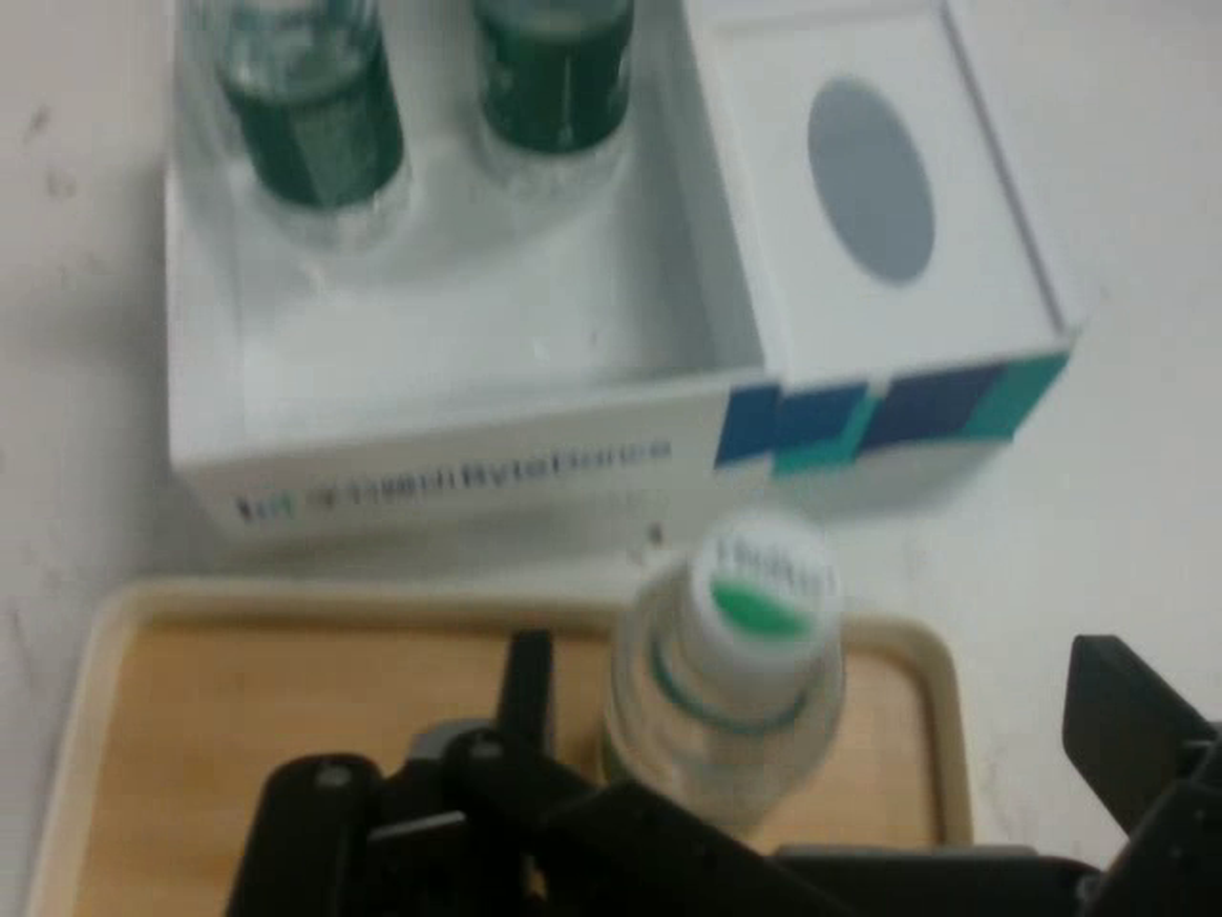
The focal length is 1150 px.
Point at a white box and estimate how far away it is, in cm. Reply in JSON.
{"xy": [808, 281], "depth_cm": 39.7}
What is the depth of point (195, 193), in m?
0.428
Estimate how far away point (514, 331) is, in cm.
46.8
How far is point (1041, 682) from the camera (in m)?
0.413
